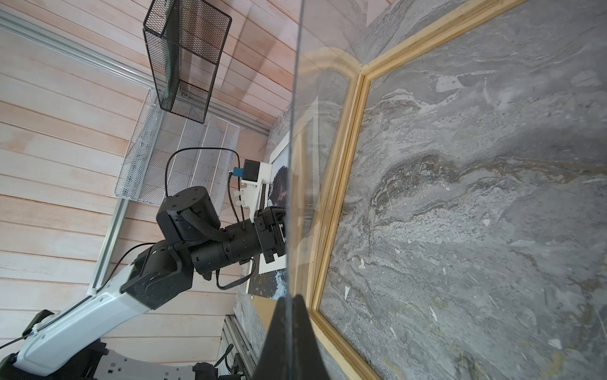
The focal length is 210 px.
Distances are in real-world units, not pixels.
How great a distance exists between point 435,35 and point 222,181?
2.175 feet

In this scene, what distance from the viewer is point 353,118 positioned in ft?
1.289

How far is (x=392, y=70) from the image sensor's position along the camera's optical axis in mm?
348

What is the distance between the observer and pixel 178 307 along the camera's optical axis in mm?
758

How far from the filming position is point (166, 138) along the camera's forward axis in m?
0.762

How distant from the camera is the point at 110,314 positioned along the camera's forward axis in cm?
29.8

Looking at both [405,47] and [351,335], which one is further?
[405,47]

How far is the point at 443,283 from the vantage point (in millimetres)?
213

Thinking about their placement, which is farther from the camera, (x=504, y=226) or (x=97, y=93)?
(x=97, y=93)

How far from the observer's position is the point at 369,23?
43.6cm

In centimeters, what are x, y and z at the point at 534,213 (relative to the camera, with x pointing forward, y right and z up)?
(17.0, 19.7, -2.0)

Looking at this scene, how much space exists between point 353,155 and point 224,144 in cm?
52.3

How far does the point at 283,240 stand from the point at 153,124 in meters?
0.620

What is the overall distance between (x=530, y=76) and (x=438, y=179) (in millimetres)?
110

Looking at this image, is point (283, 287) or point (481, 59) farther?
point (283, 287)

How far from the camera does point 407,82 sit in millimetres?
314

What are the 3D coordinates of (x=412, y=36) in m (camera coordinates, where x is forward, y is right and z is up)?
(0.315, 0.184, 0.209)
